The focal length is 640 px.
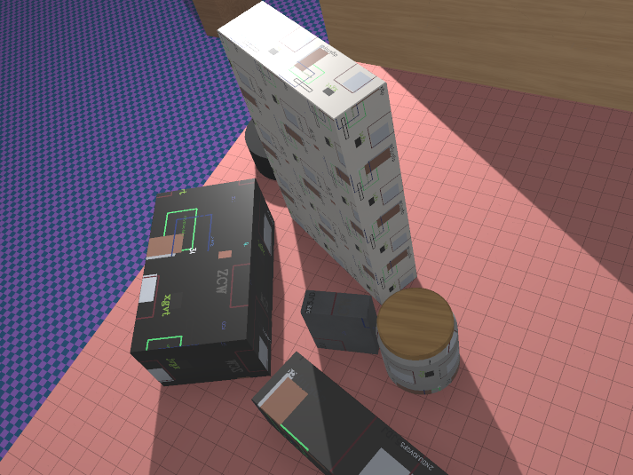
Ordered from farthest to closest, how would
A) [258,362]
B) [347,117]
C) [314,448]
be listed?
[258,362]
[314,448]
[347,117]

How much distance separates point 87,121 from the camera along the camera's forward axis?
2.519 m

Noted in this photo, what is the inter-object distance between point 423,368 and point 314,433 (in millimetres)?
123

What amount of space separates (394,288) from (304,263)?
0.425ft

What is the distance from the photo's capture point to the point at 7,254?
218.7 centimetres

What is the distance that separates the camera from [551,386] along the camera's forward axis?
26.24 inches

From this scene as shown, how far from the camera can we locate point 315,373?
0.651 m

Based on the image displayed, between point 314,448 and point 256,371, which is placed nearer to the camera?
point 314,448

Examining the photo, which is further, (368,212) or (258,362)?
(258,362)

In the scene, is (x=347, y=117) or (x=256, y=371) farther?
(x=256, y=371)

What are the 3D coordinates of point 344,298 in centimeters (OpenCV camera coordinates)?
(3.0, 6.5, 67.4)

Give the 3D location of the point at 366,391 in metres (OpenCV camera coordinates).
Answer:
(0.055, 0.169, 0.705)

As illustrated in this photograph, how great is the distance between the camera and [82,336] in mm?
1921

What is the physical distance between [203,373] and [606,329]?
0.445 metres

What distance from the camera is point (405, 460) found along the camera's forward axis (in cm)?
58.4

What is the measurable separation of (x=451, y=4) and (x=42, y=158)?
76.36 inches

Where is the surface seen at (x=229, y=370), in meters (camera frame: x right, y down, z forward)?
(-0.099, 0.151, 0.726)

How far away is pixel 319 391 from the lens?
25.17 inches

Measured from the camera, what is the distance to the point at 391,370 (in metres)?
0.670

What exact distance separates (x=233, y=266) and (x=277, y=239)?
140mm

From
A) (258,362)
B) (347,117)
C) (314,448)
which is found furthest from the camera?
(258,362)

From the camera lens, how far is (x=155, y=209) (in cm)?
80.0

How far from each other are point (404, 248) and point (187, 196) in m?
0.281
